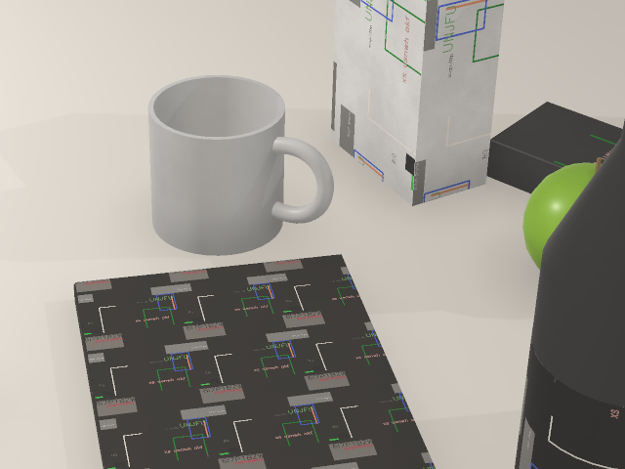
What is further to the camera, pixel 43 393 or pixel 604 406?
pixel 43 393

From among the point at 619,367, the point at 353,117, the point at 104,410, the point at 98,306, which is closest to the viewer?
the point at 619,367

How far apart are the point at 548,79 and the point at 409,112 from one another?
21.4cm

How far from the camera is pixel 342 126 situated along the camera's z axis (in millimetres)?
997

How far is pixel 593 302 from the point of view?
0.535m

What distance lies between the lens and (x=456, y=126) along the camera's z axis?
0.932m

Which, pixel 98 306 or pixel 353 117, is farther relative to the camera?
pixel 353 117

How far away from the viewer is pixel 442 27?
88.8 centimetres

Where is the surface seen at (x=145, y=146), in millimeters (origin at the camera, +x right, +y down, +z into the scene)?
(-110, -58, 1002)

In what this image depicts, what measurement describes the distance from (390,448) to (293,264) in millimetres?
165

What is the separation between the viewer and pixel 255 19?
1.172m

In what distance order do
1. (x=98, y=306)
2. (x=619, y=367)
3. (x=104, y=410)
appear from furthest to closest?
(x=98, y=306) > (x=104, y=410) > (x=619, y=367)

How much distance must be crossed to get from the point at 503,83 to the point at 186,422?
444mm

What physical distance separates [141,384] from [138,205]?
193 millimetres

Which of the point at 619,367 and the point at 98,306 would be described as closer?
the point at 619,367

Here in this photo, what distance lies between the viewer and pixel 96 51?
1118 mm

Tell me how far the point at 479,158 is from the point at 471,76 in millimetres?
61

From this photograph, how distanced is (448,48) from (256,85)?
4.58 inches

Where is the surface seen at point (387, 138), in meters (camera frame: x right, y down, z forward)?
(0.047, -0.060, 0.950)

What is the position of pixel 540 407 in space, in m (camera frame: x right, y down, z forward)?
(0.086, 0.065, 0.576)

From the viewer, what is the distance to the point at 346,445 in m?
0.737

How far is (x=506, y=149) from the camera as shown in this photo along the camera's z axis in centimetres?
96.0

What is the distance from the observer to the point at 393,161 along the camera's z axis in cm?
95.2
